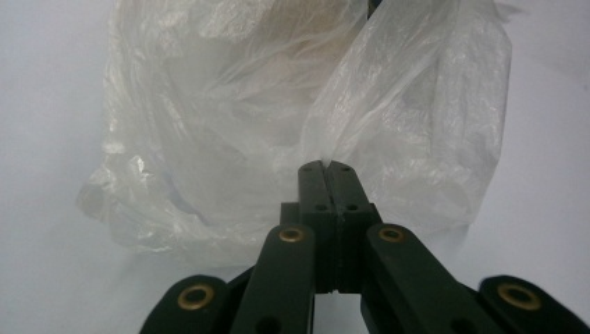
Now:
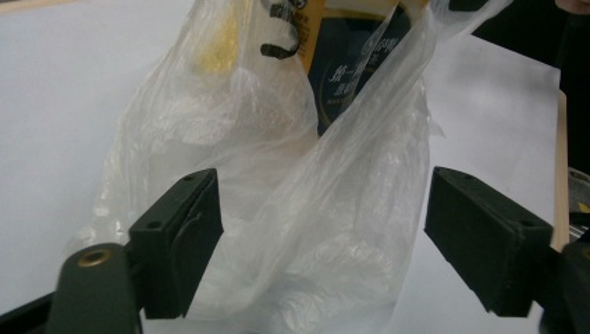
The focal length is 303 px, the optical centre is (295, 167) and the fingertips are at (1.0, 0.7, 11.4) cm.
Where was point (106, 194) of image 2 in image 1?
[115, 125]
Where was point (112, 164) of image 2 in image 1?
[113, 85]
